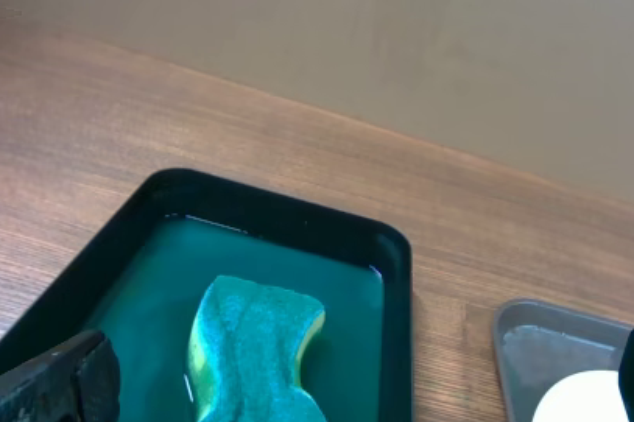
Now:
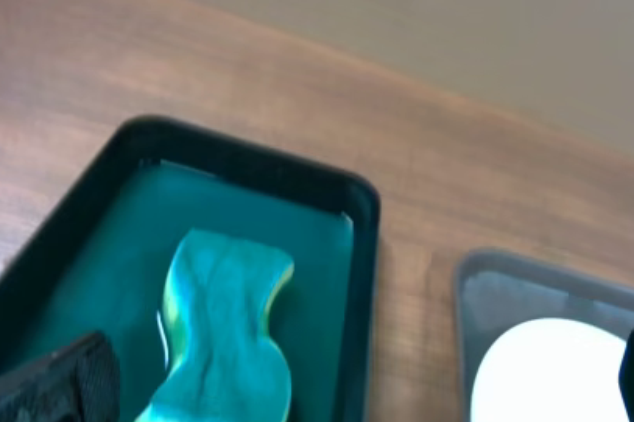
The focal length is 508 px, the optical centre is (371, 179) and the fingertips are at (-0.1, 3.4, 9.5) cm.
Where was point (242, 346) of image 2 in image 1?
[275, 393]
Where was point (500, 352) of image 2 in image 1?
[551, 407]
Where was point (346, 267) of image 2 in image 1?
[378, 318]
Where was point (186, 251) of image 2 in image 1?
[213, 295]
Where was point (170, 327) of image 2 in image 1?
[196, 376]
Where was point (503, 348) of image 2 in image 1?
[553, 402]
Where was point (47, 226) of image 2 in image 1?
[68, 274]
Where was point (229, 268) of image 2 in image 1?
[259, 312]
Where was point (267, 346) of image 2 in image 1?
[301, 395]
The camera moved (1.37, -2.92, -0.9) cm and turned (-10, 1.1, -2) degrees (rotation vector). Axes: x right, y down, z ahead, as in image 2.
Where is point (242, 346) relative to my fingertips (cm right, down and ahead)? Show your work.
Same point in image 1: (275, 393)
Lens distortion: small
Corrected for the turn = (275, 393) rotated by (10, -1.1, 2) degrees = (265, 292)
Shift in y = 292 − 346 = -54 px
Pixels from centre = 292 − 179 = 113 px
Depth = (focal length × move down − pixels from centre × move ahead) ÷ shift = (508 × (-2.92) − 113 × (-0.9)) ÷ (-54) = (-1483.36 − (-101.7)) ÷ (-54) = -1381.66 ÷ (-54) = 25.6 cm
Right of the camera = (x − centre x) × depth ÷ focal length = (242 − 371) × 25.6 ÷ 508 = -6.5 cm
Down from the camera = (y − centre y) × depth ÷ focal length = (346 − 179) × 25.6 ÷ 508 = 8.4 cm
Offset = (right, down, depth) − fingertips = (-6.5, 8.4, 25.6) − (-0.1, 3.4, 9.5) = (-6.4, 5.0, 16.1) cm
Between the fingers? no
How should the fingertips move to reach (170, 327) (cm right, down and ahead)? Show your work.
Same point in image 1: (196, 376)
Lens distortion: small
Corrected for the turn = (196, 376) rotated by (10, -1.1, 2) degrees = (189, 275)
Shift in y = 275 − 327 = -52 px
Pixels from centre = 275 − 179 = 96 px
Depth = (focal length × move down − pixels from centre × move ahead) ÷ shift = (508 × (-2.92) − 96 × (-0.9)) ÷ (-52) = (-1483.36 − (-86.4)) ÷ (-52) = -1396.96 ÷ (-52) = 26.9 cm
Right of the camera = (x − centre x) × depth ÷ focal length = (170 − 371) × 26.9 ÷ 508 = -10.6 cm
Down from the camera = (y − centre y) × depth ÷ focal length = (327 − 179) × 26.9 ÷ 508 = 7.8 cm
Offset = (right, down, depth) − fingertips = (-10.6, 7.8, 26.9) − (-0.1, 3.4, 9.5) = (-10.5, 4.4, 17.4) cm
Between the fingers? no
